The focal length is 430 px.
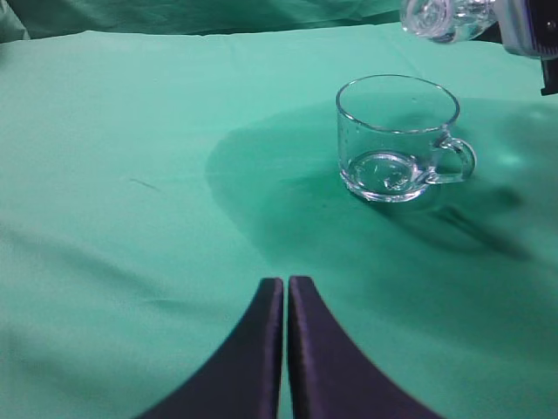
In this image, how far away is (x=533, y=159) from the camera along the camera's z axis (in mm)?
370

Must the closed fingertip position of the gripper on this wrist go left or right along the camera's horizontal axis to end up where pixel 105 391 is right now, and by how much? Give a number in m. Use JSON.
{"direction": "left", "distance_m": 0.095}

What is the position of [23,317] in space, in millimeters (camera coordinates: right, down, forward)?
(-158, 75, 268)

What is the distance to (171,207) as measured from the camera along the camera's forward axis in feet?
1.12

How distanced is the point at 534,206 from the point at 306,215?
17.0 cm

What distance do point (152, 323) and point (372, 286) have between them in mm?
139

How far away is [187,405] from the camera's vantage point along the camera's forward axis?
63 millimetres

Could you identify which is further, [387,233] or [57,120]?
[57,120]

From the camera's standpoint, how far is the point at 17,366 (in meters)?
0.24

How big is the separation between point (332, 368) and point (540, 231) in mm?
288

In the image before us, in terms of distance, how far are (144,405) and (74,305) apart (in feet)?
0.29

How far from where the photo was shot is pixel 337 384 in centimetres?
7.0

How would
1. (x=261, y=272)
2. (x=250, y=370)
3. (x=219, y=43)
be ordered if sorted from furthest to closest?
(x=219, y=43) > (x=261, y=272) > (x=250, y=370)

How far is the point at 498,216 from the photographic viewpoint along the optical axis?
31.9cm

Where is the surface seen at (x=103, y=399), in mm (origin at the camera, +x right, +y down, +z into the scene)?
(-92, 107, 227)

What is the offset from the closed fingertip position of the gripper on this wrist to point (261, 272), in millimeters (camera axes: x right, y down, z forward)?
(-14, 15, 160)

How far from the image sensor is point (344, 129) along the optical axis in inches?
12.68

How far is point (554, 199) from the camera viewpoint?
1.079 feet

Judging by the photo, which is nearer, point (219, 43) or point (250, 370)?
point (250, 370)

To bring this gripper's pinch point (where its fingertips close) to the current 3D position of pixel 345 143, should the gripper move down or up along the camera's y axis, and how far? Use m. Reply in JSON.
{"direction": "up", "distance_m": 0.075}

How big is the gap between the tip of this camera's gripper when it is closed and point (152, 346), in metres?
0.16

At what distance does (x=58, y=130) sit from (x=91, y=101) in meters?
0.06

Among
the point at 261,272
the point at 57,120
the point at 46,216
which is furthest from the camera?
the point at 57,120

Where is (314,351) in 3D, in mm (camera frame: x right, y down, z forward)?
(7, 29, 81)

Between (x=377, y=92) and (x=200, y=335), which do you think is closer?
(x=200, y=335)

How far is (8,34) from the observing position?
1.989 feet

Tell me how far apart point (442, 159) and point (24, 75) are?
489mm
